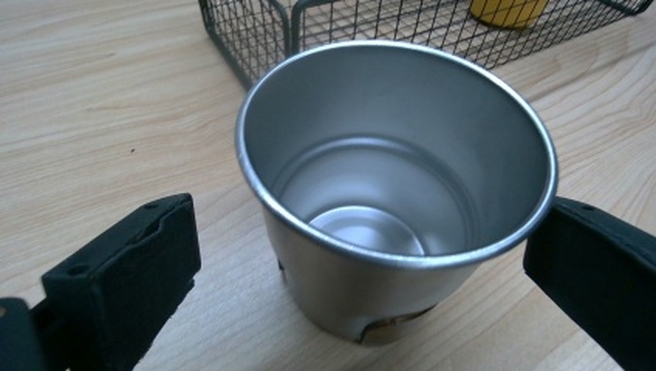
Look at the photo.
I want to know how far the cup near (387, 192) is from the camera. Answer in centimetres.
14.6 cm
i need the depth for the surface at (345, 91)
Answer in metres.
0.117 m
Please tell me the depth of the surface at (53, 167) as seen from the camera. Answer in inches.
6.9 in
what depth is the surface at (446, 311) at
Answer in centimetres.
14.1 cm
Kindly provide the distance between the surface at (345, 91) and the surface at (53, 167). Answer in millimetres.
164 mm
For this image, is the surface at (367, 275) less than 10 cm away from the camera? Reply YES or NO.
YES
